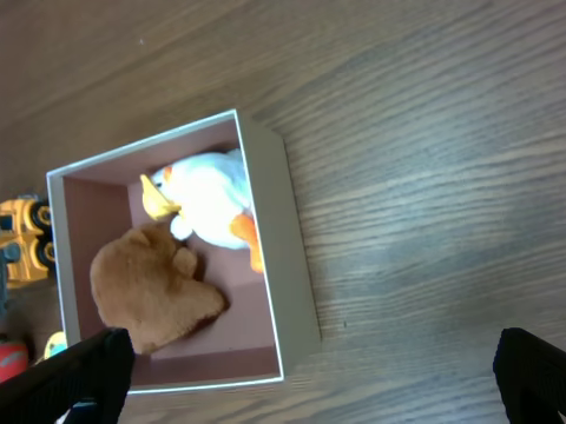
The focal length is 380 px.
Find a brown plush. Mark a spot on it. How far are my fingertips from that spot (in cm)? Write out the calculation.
Where the fingertips would meet: at (307, 350), depth ≈ 9.5 cm
Brown plush: at (155, 302), depth ≈ 31.1 cm
Forward = object depth - fingertip depth = 31.1 - 9.5 = 21.6 cm
Right of the fingertips ≈ -12.5 cm
Down from the fingertips ≈ 4.0 cm
Straight-line distance = sqrt(forward^2 + right^2 + down^2) = sqrt(21.6^2 + (-12.5)^2 + 4.0^2) = 25.3 cm
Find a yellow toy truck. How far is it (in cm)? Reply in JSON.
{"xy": [11, 231], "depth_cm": 39.6}
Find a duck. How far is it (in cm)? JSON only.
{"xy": [197, 189], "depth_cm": 29.7}
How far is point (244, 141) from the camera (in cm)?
27.1
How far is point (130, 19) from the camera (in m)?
0.427
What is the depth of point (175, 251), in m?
0.351
